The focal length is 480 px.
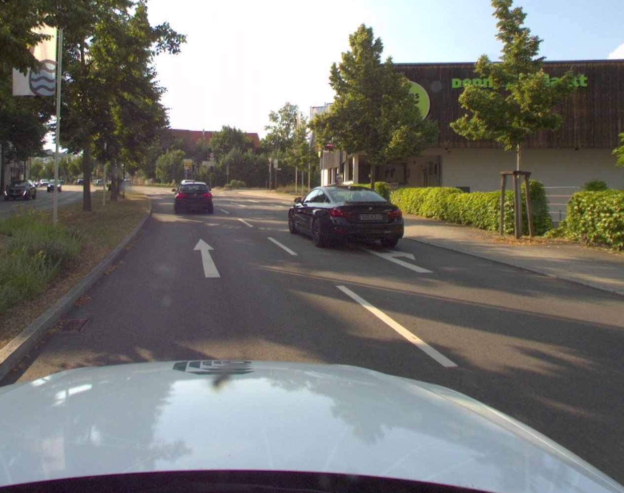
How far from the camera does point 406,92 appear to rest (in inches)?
1009

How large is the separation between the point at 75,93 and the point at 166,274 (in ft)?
44.0

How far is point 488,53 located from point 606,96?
25492 millimetres

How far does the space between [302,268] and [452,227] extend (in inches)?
325

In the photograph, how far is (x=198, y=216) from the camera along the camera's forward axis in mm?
20387

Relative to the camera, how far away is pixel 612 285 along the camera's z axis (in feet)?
25.9

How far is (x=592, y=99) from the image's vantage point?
33.2 meters

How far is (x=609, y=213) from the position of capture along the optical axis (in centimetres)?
1095

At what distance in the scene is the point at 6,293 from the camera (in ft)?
17.2

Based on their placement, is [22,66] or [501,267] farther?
[501,267]

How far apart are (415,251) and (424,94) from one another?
23.7 meters

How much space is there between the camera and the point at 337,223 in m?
10.3

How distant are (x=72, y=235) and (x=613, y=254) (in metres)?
10.4

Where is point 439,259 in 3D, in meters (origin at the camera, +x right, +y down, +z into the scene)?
(2.28, 0.19, 10.03)

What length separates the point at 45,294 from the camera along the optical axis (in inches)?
224

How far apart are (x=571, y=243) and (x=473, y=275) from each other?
468 cm

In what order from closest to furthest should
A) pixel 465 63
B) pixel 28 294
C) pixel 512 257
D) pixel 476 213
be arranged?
pixel 28 294
pixel 512 257
pixel 476 213
pixel 465 63

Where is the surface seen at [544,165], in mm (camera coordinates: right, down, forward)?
(15594, -5816, 37555)

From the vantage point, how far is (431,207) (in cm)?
1862

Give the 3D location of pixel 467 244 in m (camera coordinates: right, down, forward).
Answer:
(3.30, -0.11, 11.93)

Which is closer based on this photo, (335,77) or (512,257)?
(512,257)

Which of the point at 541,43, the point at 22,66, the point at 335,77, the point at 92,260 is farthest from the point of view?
the point at 335,77

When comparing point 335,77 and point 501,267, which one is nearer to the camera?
point 501,267
